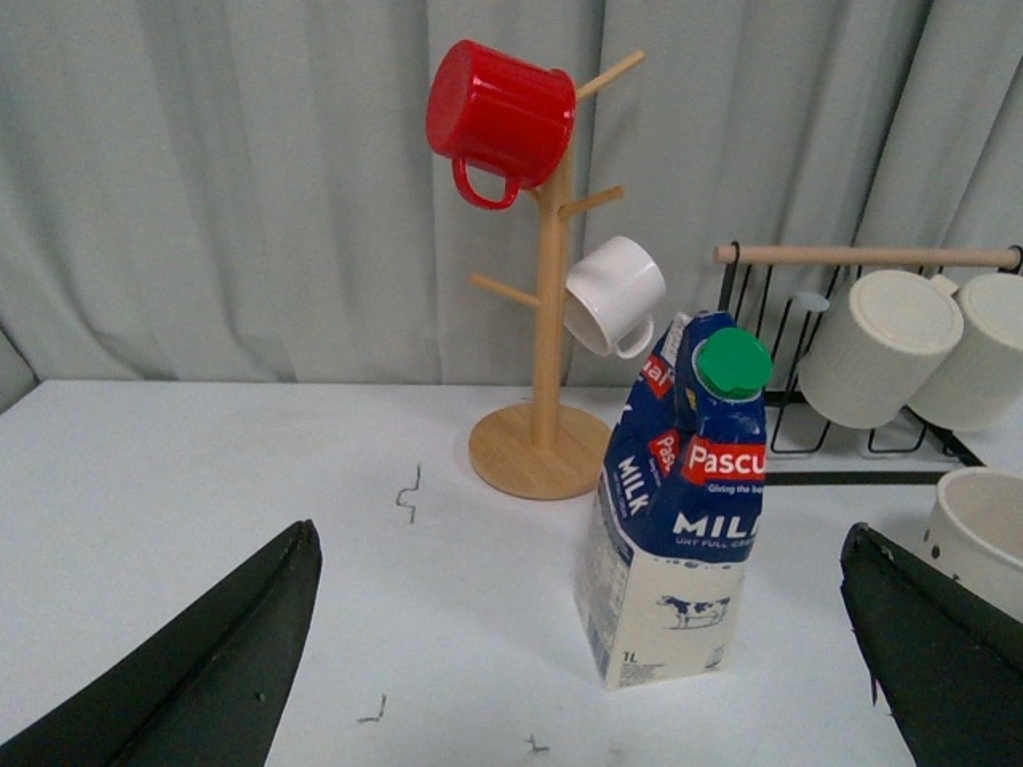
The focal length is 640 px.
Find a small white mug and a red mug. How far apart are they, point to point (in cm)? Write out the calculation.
Small white mug: at (892, 328), depth ≈ 42.8 cm
Red mug: at (499, 111), depth ≈ 36.8 cm
Offset in the image plane ≈ 29.0 cm
Depth offset = 42.8 − 36.8 = 6.0 cm
Straight-line distance = √(offset in the image plane² + depth offset²) = √(29.0² + 6.0²) = 29.6 cm
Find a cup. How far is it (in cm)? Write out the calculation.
Pixel: (616, 286)
Edges: (596, 352), (629, 240)
Span in pixels = √((629 − 596)² + (352 − 240)²) = 117 px
Real span ≈ 9.1 cm
Distance = focal length × real span ÷ span in pixels = 640 × 9.1 ÷ 117 = 49.8 cm
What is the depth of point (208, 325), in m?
0.594
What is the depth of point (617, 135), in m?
0.486
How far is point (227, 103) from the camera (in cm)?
48.1
